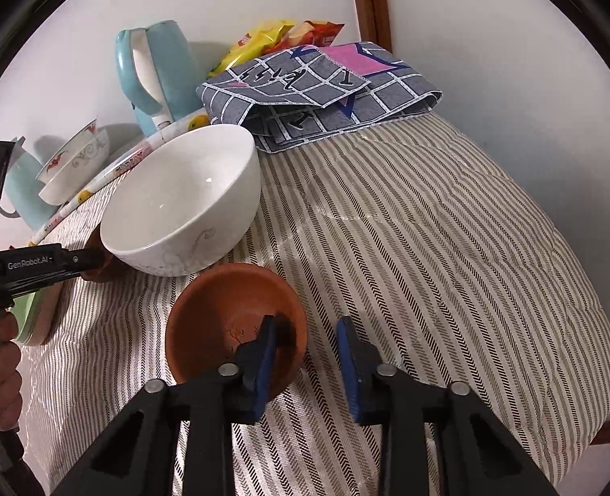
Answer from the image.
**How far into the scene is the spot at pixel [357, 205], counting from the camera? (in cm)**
17.6 cm.

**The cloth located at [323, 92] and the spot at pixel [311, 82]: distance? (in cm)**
2.7 cm.

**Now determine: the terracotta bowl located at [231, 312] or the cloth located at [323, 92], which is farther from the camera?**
The cloth.

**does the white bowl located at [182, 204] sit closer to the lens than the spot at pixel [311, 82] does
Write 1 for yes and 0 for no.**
1

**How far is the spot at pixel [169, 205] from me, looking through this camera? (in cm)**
18.3 cm.

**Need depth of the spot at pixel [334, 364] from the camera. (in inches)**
4.6 in.

